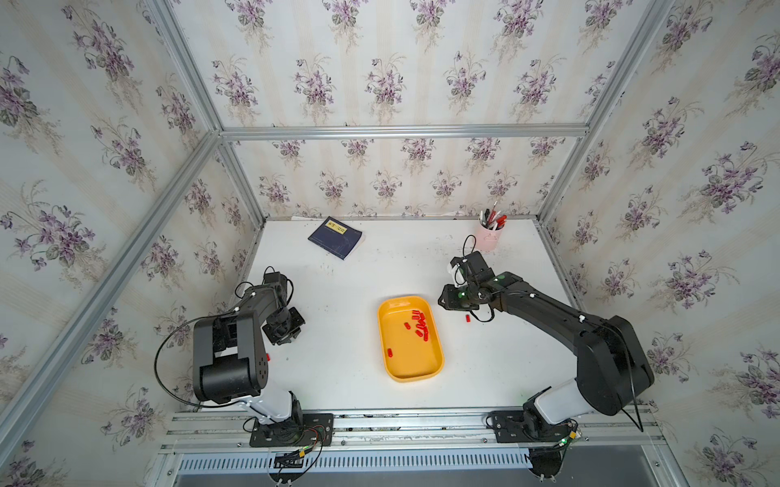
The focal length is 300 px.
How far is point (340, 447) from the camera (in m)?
0.727
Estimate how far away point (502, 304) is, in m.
0.619
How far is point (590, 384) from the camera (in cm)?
45.9
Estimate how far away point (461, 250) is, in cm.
112.7
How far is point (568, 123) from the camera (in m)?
0.970
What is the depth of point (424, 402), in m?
0.793
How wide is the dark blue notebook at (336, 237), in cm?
12.8
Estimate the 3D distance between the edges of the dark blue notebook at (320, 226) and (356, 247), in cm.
18.2
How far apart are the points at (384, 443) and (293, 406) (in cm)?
24.7
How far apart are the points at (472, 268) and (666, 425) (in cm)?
63.2
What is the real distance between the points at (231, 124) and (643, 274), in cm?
129.5
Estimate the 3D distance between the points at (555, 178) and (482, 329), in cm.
65.1
